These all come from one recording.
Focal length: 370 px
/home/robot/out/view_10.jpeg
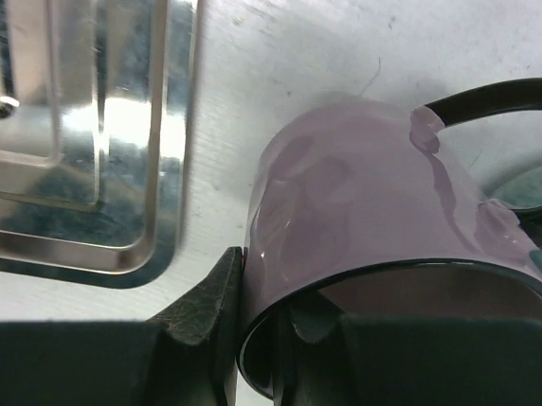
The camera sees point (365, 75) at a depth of 171mm.
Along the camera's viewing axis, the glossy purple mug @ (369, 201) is 93mm out.
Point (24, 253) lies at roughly 205mm from the camera.
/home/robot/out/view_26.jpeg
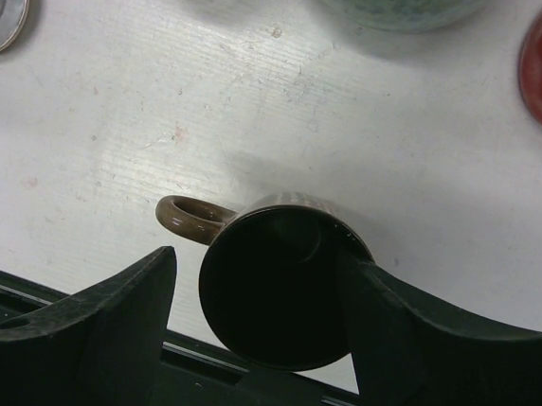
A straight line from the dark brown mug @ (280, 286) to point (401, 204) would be 83mm long.
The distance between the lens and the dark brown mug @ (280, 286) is 191mm.
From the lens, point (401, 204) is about 212mm away.
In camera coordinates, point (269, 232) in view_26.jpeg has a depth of 213mm.
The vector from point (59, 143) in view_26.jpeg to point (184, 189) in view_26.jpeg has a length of 82mm.
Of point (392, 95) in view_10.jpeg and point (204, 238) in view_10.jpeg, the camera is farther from point (204, 238) in view_10.jpeg.
